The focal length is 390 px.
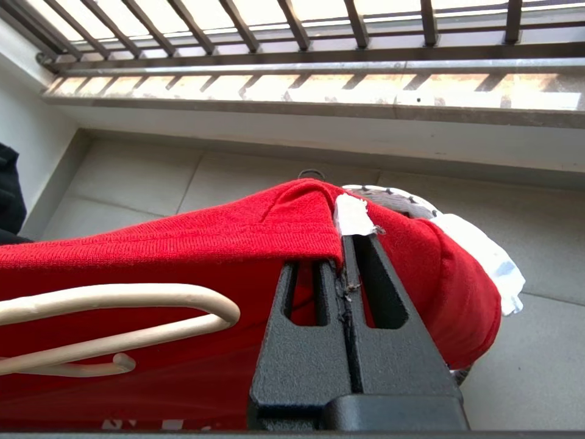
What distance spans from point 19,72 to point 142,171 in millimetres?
462

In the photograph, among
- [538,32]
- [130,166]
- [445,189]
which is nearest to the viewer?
[538,32]

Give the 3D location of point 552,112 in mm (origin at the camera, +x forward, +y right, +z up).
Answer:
(635, 425, 175)

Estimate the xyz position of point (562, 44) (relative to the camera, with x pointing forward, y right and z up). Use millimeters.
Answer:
(591, 411, 267)

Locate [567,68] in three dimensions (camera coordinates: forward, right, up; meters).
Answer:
(0.625, 0.442, 0.243)

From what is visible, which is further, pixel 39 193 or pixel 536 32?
pixel 39 193

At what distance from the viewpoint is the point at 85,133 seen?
1.518 m

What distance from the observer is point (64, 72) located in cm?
124.9

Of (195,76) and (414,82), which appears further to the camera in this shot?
(195,76)

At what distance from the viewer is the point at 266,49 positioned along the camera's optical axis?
33.91 inches

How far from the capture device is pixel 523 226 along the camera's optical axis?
2.718 ft

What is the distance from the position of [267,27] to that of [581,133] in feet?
2.114

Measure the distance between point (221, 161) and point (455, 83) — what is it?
2.430ft

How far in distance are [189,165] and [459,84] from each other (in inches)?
34.23

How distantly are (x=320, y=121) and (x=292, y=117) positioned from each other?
0.069m

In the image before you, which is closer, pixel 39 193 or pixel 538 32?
pixel 538 32

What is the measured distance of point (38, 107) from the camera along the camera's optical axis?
4.429ft

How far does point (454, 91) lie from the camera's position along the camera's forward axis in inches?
27.47

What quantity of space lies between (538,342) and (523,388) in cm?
9.1

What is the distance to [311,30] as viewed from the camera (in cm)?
80.0

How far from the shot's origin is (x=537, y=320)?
2.481 ft

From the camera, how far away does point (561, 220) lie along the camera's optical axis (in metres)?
0.801

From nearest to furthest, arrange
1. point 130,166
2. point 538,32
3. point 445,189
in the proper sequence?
1. point 538,32
2. point 445,189
3. point 130,166
